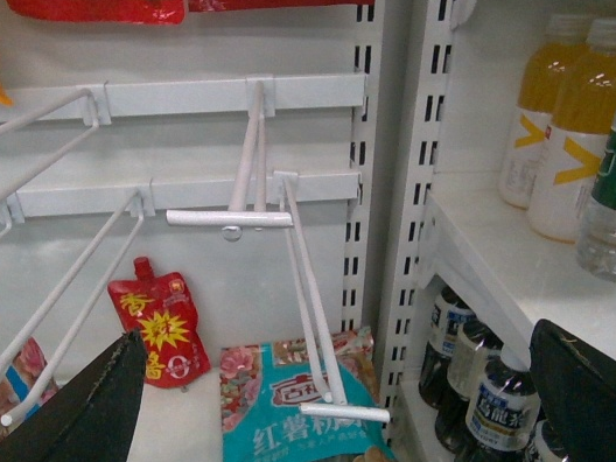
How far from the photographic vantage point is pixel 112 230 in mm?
510

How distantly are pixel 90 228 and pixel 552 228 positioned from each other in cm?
46.5

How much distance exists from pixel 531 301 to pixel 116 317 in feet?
1.503

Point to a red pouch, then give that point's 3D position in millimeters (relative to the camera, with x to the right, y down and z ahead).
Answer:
(160,329), at (-180, 121, 563)

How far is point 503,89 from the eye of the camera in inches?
19.53

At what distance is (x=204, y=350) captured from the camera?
59.5 centimetres

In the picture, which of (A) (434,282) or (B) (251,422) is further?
(A) (434,282)

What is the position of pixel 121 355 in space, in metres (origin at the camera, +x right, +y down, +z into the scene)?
(-0.035, 0.023, 0.086)

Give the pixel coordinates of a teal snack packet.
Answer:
(306, 422)

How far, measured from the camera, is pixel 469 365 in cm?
49.9

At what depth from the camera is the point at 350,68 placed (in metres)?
0.472

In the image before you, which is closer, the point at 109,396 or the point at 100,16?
the point at 109,396

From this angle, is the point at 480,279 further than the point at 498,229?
No

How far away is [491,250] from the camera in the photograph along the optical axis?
0.424m

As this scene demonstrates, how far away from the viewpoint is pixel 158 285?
21.51 inches

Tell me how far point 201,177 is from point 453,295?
325mm

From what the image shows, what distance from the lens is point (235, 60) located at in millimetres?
442

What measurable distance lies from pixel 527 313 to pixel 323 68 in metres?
0.289

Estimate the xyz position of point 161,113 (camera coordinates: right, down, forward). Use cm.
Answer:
(-13.6, -10.9, 43.7)
